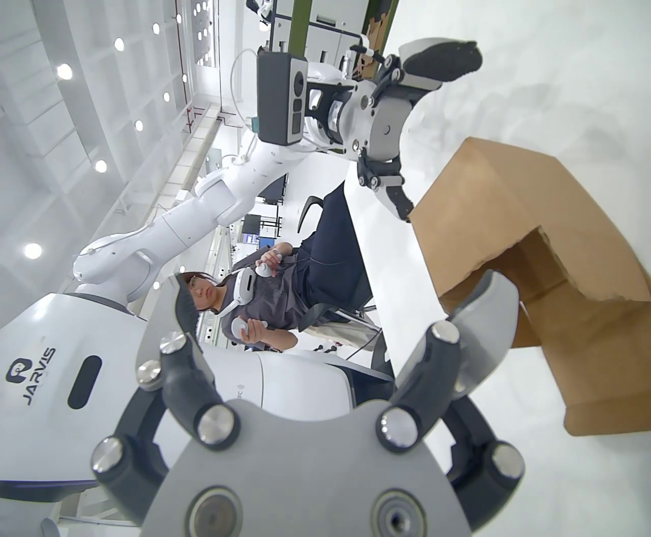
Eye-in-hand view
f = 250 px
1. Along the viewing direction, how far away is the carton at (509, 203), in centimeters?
Roughly 12.3cm
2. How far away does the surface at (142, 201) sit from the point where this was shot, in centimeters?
Roughly 523.5cm
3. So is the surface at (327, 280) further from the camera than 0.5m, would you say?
Yes
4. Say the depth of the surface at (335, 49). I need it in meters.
Roughly 1.237m
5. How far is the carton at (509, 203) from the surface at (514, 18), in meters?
Roughly 0.208m
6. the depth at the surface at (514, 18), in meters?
Roughly 0.185m
